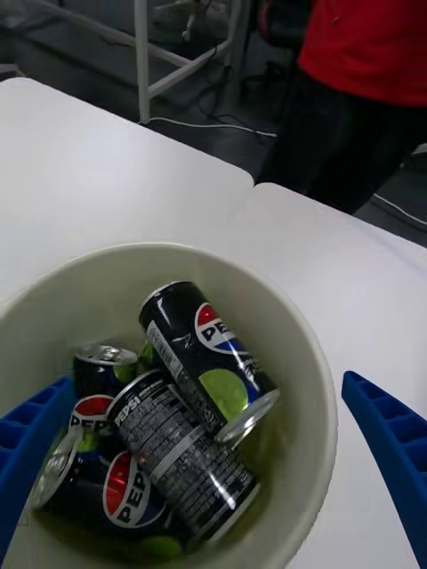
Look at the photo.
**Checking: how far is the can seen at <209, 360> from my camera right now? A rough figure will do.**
22 centimeters.

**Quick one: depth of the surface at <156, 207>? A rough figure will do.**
59 centimeters.

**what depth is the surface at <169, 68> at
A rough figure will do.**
212 centimeters.

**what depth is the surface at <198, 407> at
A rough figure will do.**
22 centimeters.

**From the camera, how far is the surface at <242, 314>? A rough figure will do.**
26 centimeters.

